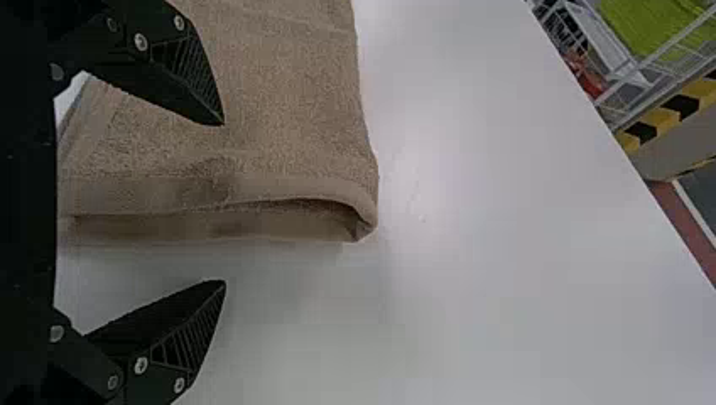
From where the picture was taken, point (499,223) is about 11.8 inches away.
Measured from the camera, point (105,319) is 6.4 inches away.
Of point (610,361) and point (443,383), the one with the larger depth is point (610,361).
